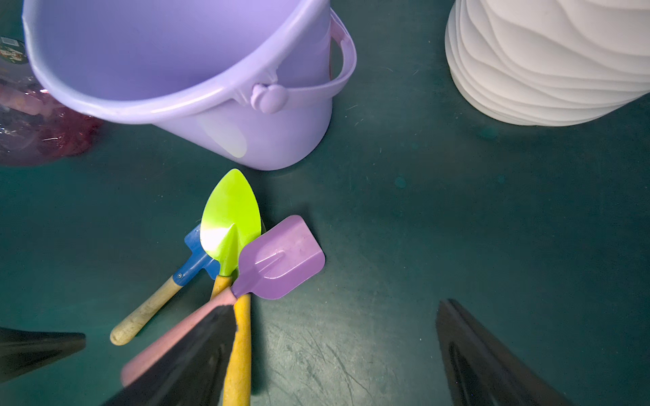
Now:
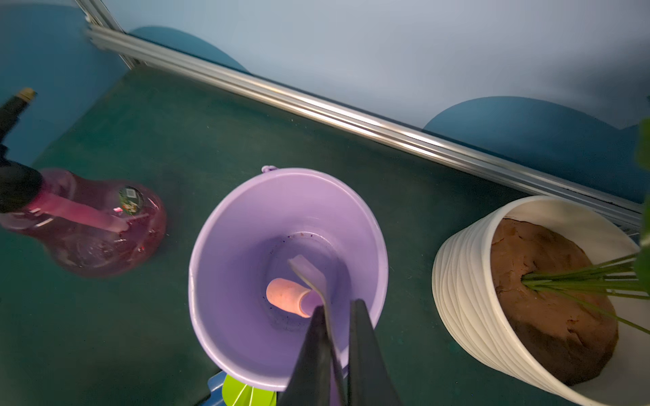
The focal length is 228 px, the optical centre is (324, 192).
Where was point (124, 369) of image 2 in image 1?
[95, 255]
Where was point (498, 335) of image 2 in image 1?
out of view
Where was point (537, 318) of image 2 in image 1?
out of view
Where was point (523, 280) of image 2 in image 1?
out of view
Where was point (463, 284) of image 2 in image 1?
out of view
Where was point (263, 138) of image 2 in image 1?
out of view
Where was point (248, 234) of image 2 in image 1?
[162, 28]
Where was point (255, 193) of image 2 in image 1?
out of view
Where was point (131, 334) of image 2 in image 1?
[94, 221]
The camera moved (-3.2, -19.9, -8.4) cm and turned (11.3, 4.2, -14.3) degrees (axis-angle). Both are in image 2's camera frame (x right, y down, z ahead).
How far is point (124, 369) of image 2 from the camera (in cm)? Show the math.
Same point in image 1: (95, 255)
Lens distortion: small, but non-square pixels can throw off triangulation
Depth by eye ≈ 34.6 cm
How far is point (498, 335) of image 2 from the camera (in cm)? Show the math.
Same point in image 1: out of view, so can't triangulate
Depth by eye ≈ 24.0 cm
